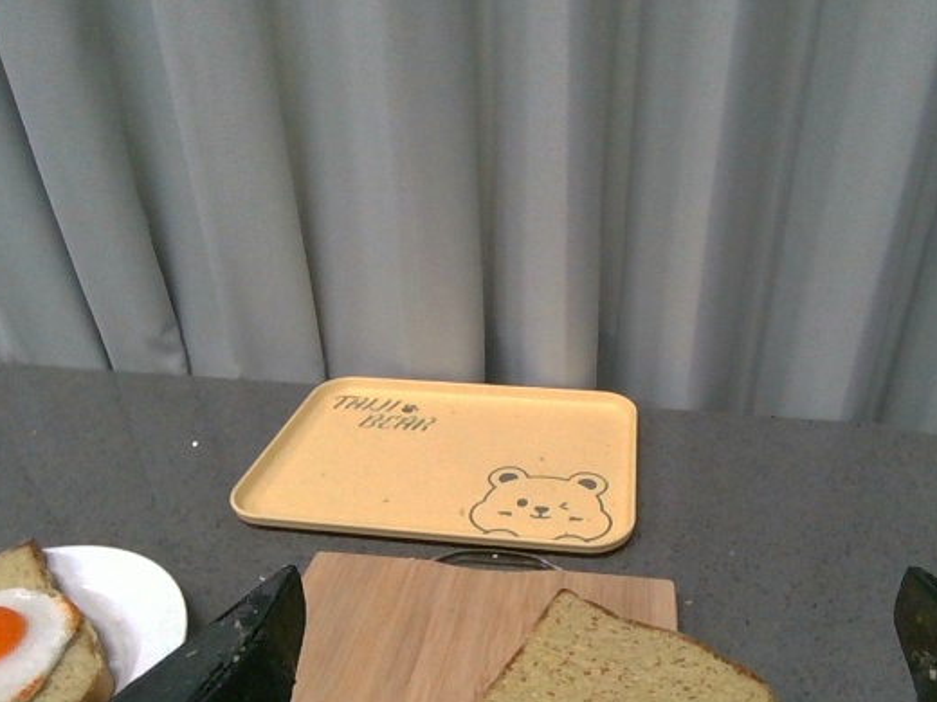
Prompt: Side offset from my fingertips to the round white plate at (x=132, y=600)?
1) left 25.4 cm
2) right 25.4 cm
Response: 1

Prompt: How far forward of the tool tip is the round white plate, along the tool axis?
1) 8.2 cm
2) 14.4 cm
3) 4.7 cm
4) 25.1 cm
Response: 4

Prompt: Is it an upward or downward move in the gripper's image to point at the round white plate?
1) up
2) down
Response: 2

